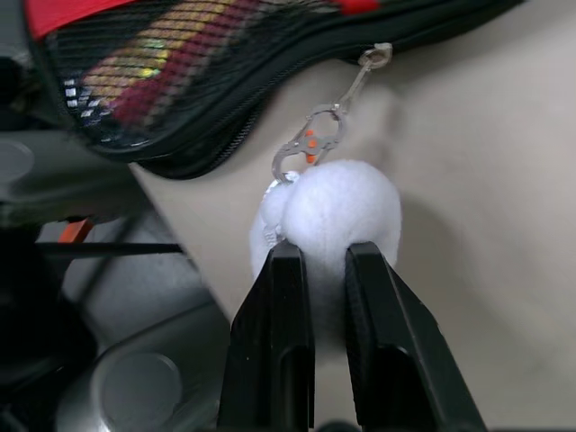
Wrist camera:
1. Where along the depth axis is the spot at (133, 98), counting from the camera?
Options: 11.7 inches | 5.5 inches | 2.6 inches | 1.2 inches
5.5 inches
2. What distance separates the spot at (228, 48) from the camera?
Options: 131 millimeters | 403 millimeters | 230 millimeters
131 millimeters
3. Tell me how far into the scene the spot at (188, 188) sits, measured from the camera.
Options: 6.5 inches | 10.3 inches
6.5 inches
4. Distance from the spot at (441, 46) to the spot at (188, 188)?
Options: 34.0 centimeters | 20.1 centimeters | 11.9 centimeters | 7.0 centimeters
11.9 centimeters
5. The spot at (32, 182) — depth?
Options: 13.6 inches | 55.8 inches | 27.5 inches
13.6 inches
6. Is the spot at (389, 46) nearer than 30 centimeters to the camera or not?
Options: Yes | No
Yes
